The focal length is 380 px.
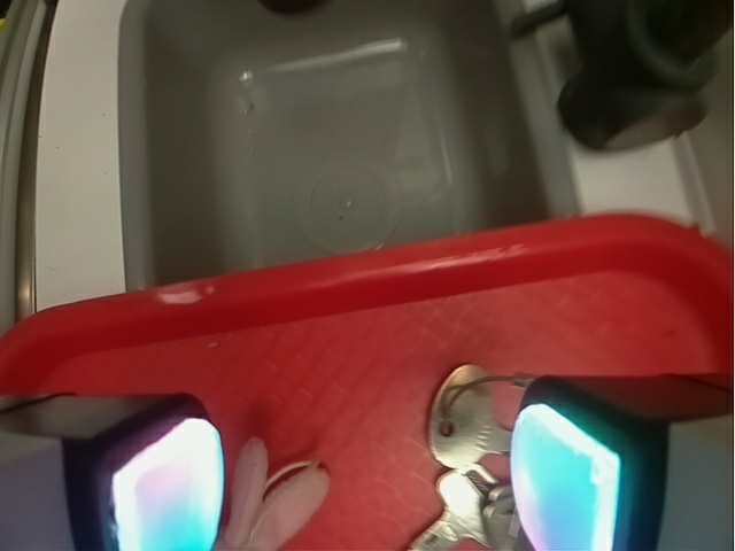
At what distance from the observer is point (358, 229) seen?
0.711 ft

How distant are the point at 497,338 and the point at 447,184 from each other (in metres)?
0.110

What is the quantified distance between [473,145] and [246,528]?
0.199 metres

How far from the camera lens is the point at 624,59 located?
0.362 feet

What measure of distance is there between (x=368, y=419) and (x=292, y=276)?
0.056 m

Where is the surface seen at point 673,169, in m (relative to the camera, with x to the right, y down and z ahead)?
(0.134, -0.046, 0.144)

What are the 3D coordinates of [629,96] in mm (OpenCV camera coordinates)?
(91, -60, 115)

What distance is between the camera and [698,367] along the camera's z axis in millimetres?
125

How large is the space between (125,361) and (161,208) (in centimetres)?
6.8

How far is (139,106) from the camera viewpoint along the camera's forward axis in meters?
0.168

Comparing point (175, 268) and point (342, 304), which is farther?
point (175, 268)

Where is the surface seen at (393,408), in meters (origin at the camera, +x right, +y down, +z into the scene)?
(0.015, 0.044, 0.131)

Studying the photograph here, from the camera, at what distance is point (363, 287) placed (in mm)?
127

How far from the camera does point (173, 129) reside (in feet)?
0.610

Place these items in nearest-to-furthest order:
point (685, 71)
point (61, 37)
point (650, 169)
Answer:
point (685, 71), point (650, 169), point (61, 37)

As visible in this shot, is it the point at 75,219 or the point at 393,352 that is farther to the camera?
the point at 75,219

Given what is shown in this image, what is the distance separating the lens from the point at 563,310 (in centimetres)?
13.1

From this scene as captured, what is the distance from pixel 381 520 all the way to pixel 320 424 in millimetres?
39

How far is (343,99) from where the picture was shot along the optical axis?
0.226m

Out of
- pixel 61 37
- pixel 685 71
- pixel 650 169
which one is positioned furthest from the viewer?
pixel 61 37

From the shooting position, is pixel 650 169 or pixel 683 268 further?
pixel 650 169

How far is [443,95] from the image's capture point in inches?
8.40

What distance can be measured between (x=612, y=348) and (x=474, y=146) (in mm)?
121
